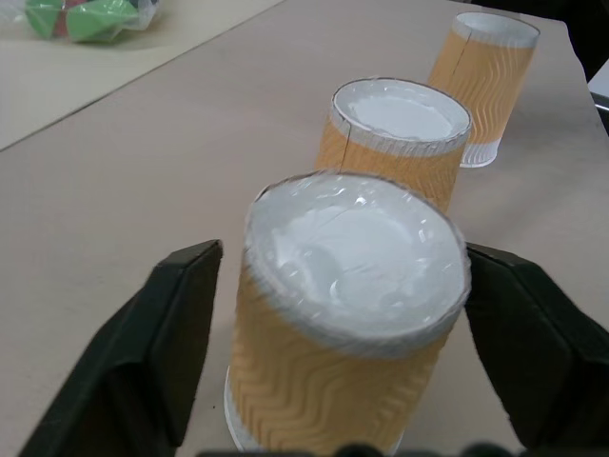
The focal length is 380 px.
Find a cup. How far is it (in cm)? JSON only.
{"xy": [485, 57], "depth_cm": 22.7}
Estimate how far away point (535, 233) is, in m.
0.222
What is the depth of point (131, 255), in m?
0.182
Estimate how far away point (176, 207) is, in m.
0.210
